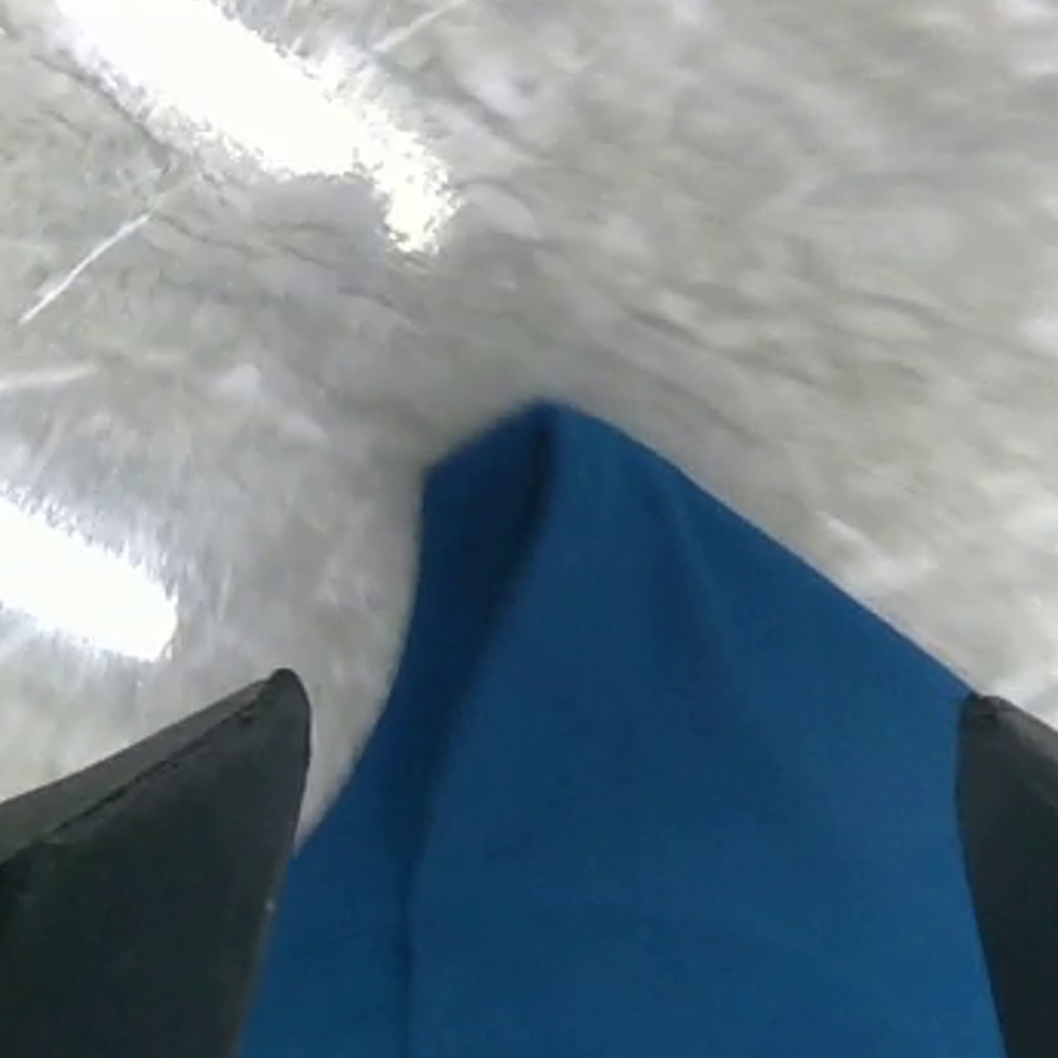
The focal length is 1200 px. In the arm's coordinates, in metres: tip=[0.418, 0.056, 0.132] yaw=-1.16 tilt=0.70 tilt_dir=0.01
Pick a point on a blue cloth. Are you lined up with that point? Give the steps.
Blue cloth: pixel (624, 1022)
Going straight down, the gripper lands at: (482, 524)
Gap right in the picture ≈ 0.031 m
Gap up in the picture ≈ -0.129 m
Picture right, in the arm's axes = (cos(yaw), sin(yaw)) = (cos(-1.16), sin(-1.16)) = (0.399, -0.917)
Picture up, in the arm's axes = (-sin(yaw), cos(yaw)) = (0.917, 0.399)
Move = gap right × picture right + gap up × picture up = 0.031 × (0.399, -0.917) + (-0.129) × (0.917, 0.399) = (-0.106, -0.080) m
Target = tip + move = (0.418, 0.056) + (-0.106, -0.080) = (0.312, -0.024) m
Distance to move = √((-0.106)² + (-0.080)²) = 0.133 m
Lined up (within 0.02 m)? 0.133 ≥ 0.02, so no
